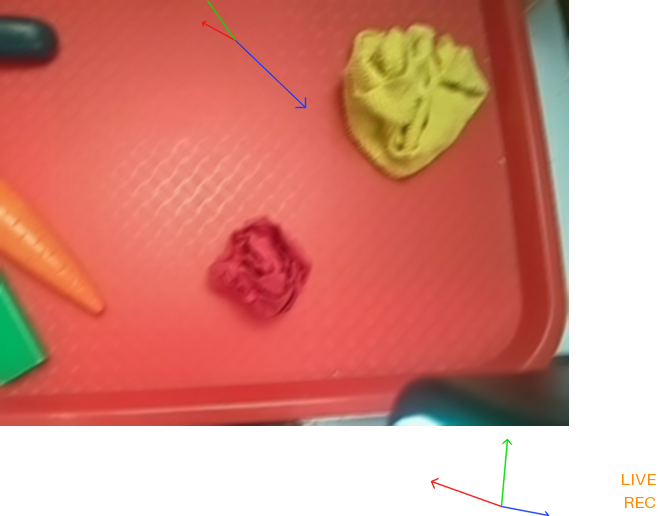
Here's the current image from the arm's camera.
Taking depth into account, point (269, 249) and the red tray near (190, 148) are seventy-eight millimetres apart.
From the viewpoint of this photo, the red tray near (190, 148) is two hundred ninety-seven millimetres away.
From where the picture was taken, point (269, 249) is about two hundred sixty-three millimetres away.
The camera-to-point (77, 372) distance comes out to two hundred sixty-six millimetres.
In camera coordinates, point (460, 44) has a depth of three hundred thirty-five millimetres.
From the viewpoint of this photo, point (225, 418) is two hundred sixty-eight millimetres away.
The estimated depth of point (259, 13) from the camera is three hundred nineteen millimetres.
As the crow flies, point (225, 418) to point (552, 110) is two hundred sixty-nine millimetres.
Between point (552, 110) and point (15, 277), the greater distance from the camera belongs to point (552, 110).
